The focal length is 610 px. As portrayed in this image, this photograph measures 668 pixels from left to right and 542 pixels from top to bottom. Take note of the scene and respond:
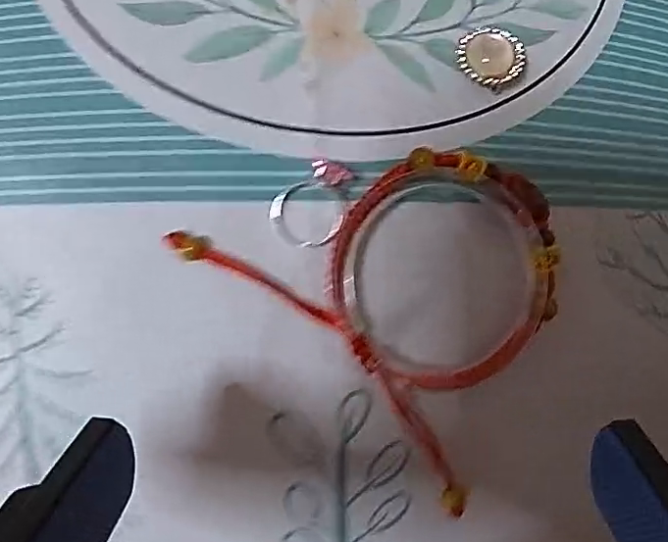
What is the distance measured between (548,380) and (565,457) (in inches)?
0.99

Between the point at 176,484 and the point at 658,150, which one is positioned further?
the point at 658,150

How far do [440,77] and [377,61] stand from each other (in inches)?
0.72

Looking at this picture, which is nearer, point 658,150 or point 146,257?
point 146,257

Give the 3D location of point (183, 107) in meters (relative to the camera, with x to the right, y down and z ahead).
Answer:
(-0.039, -0.042, 0.149)

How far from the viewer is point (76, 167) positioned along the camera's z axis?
14.5 cm

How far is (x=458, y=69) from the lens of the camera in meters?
0.16

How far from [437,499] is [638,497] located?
0.08m

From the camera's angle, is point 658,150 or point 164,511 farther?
point 658,150

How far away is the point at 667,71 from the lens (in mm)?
171

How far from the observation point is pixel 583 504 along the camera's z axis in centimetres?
16.6

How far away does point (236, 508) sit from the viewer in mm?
151

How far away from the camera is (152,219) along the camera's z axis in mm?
148

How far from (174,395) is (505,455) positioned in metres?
0.09

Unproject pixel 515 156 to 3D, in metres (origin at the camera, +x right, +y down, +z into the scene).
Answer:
(0.051, -0.032, 0.162)

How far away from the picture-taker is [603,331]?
6.56 inches

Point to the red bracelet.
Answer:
(438, 273)

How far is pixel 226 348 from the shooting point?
0.495 ft
